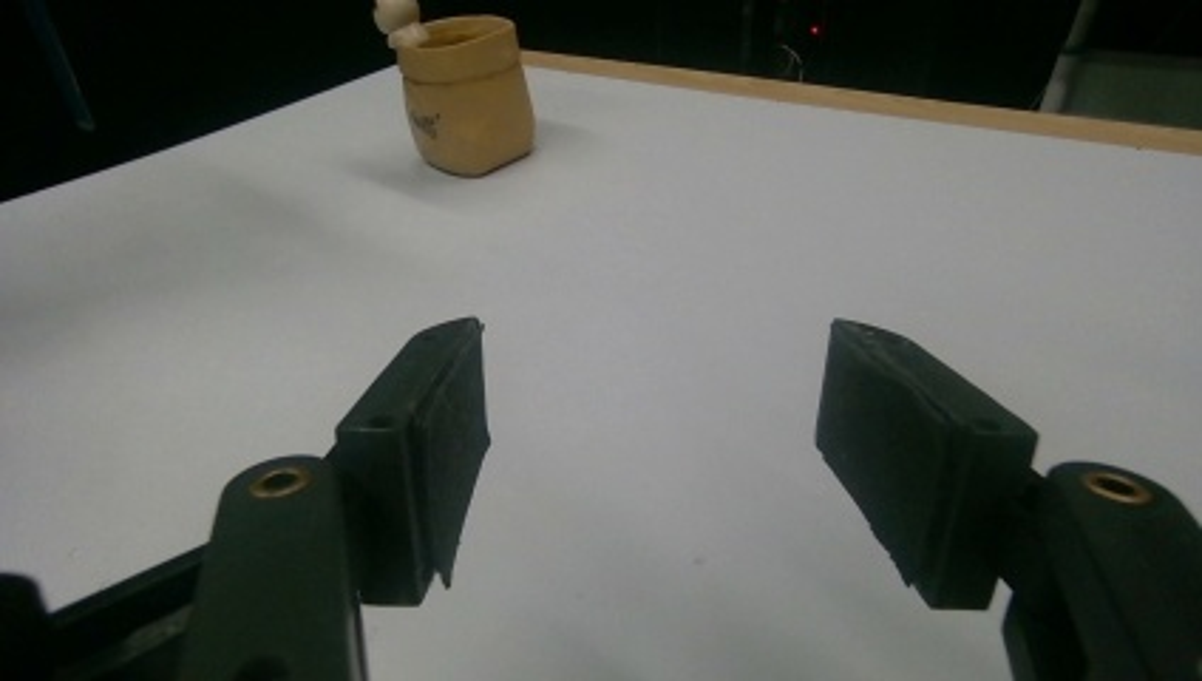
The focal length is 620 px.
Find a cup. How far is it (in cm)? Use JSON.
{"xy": [469, 109], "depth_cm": 35.7}
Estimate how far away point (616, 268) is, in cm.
28.6
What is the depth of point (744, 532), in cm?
17.2
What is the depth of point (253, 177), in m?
0.426
